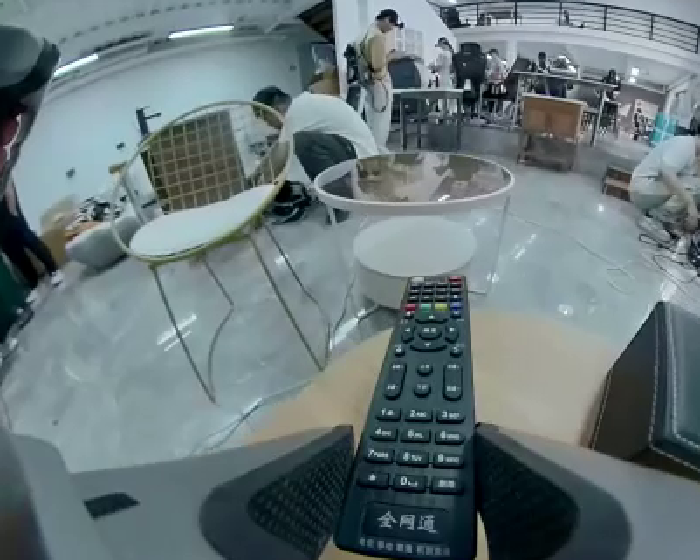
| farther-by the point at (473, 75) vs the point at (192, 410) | 82 in. |
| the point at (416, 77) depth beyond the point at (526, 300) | 94 in. |
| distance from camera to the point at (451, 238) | 35 in. |
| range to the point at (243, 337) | 39 in. |
